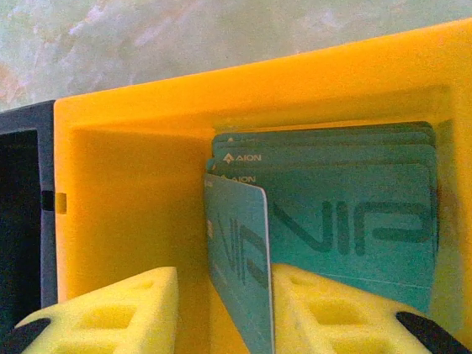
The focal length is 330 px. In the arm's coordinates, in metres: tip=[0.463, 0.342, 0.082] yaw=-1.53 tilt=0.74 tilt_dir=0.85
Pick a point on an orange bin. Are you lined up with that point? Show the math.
Orange bin: pixel (130, 194)
Spot straight below the gripper: (275, 252)
Offset right in the picture ≈ -0.047 m
Offset up in the picture ≈ 0.023 m
Picture right, in the arm's axes = (cos(yaw), sin(yaw)) = (cos(-1.53), sin(-1.53)) = (0.041, -0.999)
Picture up, in the arm's axes = (-sin(yaw), cos(yaw)) = (0.999, 0.041)
Move = offset right * picture right + offset up * picture up = -0.047 * (0.041, -0.999) + 0.023 * (0.999, 0.041) = (0.021, 0.048) m
Goal = tip + move = (0.463, 0.342) + (0.021, 0.048) = (0.484, 0.390) m
Length of the move = sqrt(0.021^2 + 0.048^2) = 0.052 m
Lined up (within 0.02 m)? 0.052 >= 0.02, so no
